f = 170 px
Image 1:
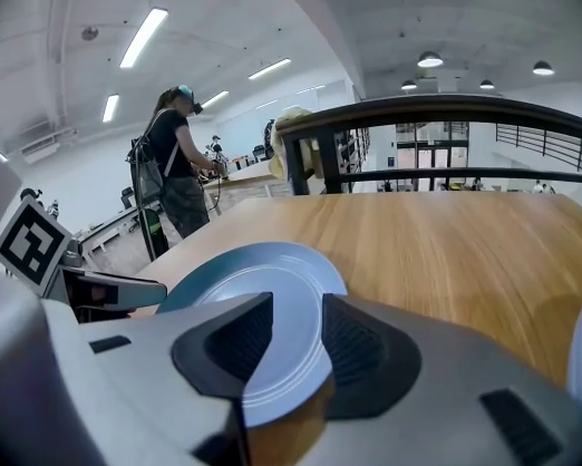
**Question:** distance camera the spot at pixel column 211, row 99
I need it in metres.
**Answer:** Looks like 4.13m.

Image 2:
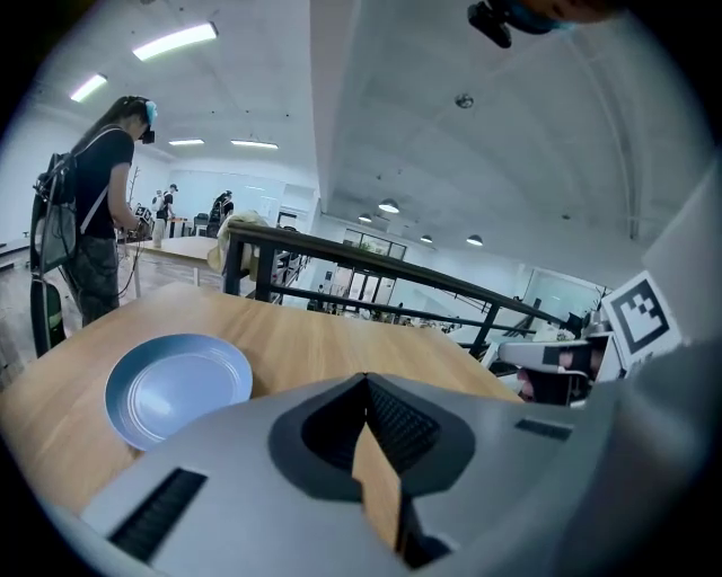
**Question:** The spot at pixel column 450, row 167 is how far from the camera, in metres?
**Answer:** Estimated at 3.04m.

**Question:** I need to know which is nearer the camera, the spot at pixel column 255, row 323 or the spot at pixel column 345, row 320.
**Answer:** The spot at pixel column 255, row 323 sits closer.

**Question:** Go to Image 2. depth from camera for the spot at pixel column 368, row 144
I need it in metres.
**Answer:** Looks like 3.12m.

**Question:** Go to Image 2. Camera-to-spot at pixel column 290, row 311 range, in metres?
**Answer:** The camera is 0.56m from the spot at pixel column 290, row 311.

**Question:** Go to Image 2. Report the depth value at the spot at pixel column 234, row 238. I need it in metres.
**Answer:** Close to 0.57m.

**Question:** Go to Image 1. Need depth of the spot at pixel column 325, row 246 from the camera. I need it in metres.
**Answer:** Around 0.29m.

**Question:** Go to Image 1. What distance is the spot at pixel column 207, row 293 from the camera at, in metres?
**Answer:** Close to 0.25m.

